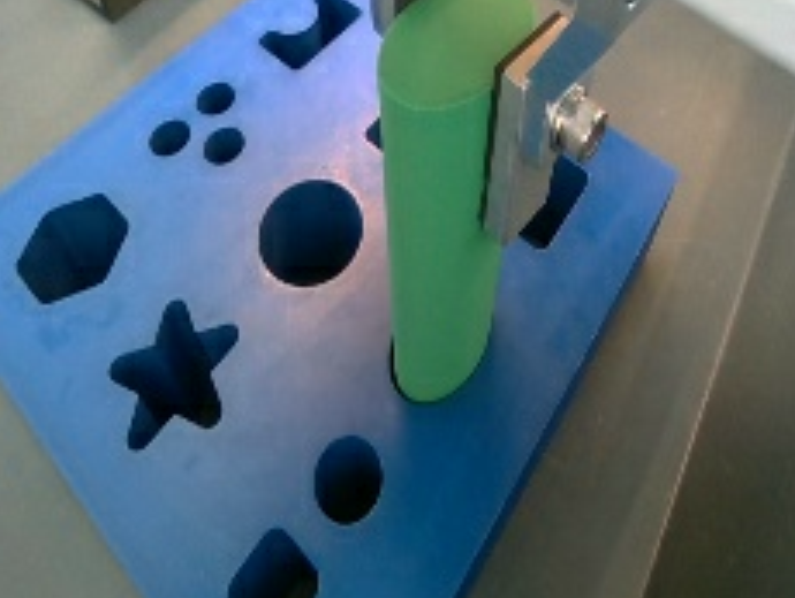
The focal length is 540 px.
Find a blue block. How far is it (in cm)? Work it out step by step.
Location: (195, 316)
Edges: (32, 174), (520, 482)
Size in the image = sqrt((520 - 32)^2 + (482 - 174)^2) = 577 px
Physical size ≈ 23.3 cm
Depth = focal length * physical size / size in the image = 540 * 23.3 / 577 = 21.8 cm
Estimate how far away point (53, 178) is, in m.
0.241
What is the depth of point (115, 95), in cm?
34.1
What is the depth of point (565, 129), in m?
0.111
